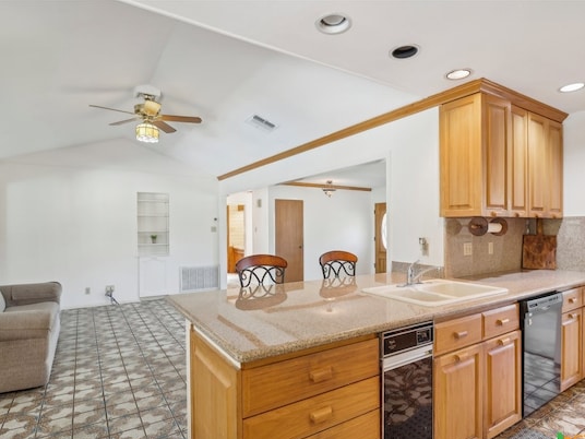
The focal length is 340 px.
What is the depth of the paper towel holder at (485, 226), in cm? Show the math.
Endpoints: (467, 226), (508, 226)
True span ≈ 33.4 cm
Span in the image = 508 - 467 = 41 px
Depth = focal length * true span / span in the image = 340 * 33.4 / 41 = 277.0 cm
